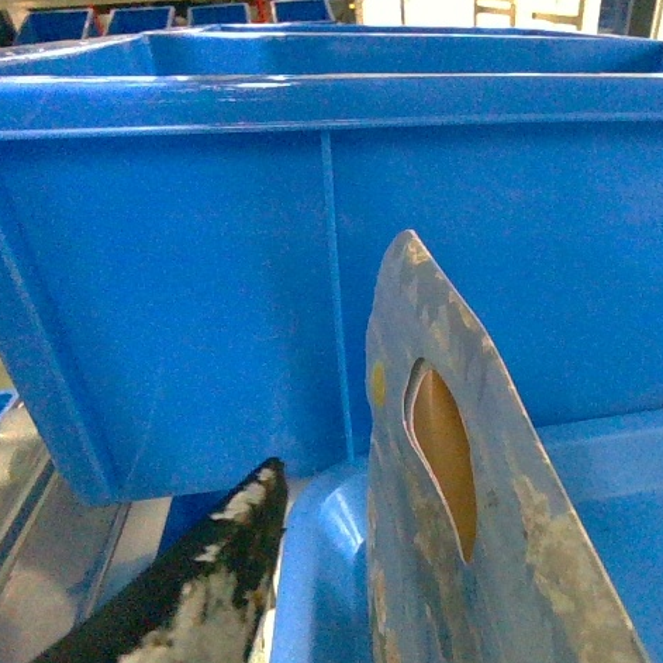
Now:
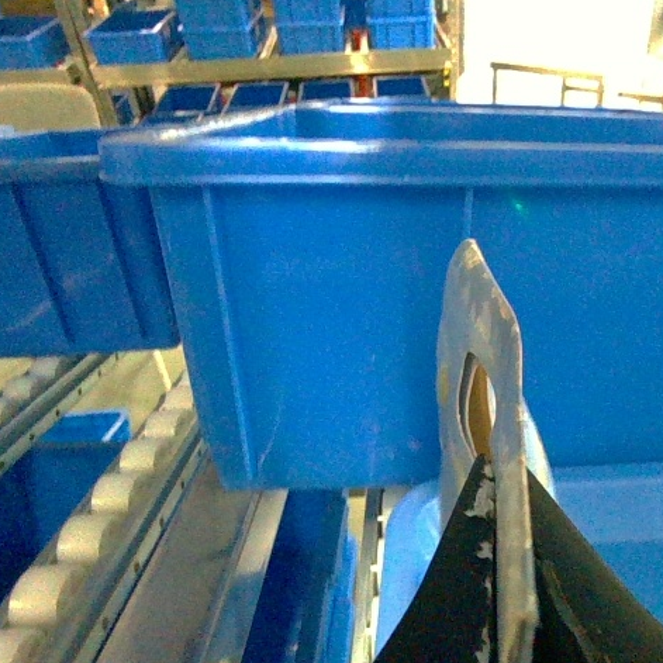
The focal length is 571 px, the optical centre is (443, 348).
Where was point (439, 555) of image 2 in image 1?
on the gripper
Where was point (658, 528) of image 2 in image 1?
[577, 488]
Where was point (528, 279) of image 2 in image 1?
hidden
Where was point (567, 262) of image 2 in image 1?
[461, 209]
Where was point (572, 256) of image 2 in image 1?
[465, 202]
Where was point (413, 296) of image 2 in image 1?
[281, 259]
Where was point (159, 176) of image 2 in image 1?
out of view
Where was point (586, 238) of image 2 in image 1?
[479, 180]
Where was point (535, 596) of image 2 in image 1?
on the gripper
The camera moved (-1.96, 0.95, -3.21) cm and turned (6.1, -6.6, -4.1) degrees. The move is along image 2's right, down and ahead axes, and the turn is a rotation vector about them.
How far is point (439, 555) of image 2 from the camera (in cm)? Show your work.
In image 1: it moves with the camera, so can't triangulate
Depth ≈ 7.3 cm
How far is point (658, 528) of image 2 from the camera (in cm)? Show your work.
In image 1: (577, 488)
Lens distortion: small
Without the rotation = (577, 488) rotated by (-6.1, 6.6, 4.1) degrees = (641, 573)
Shift in y = 573 − 528 = 45 px
Pixels from centre = 573 − 348 = 225 px
Depth = (focal length × move down − pixels from centre × move ahead) ÷ shift = (571 × 0.95 − 225 × (-3.21)) ÷ 45 = (542.45 − (-722.25)) ÷ 45 = 1264.7 ÷ 45 = 28.1 cm
